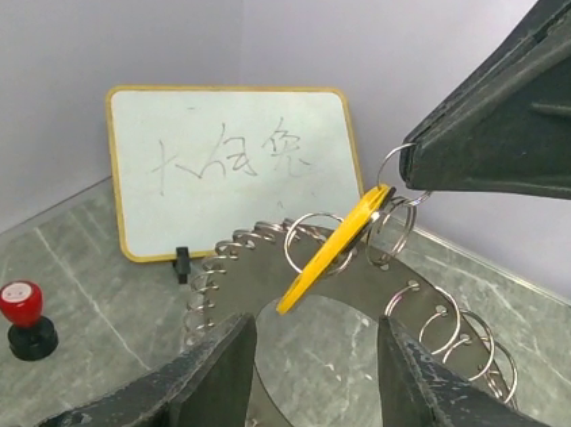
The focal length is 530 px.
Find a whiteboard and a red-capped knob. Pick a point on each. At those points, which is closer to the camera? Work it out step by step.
Whiteboard: pixel (213, 161), depth ~ 63.4 cm
Red-capped knob: pixel (18, 299), depth ~ 45.8 cm
Compare the depths: 45.8 < 63.4
Closer: red-capped knob
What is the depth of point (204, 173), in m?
0.627
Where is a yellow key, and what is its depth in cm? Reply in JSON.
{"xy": [355, 222], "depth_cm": 14.9}
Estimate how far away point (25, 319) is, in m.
0.467
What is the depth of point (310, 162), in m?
0.676
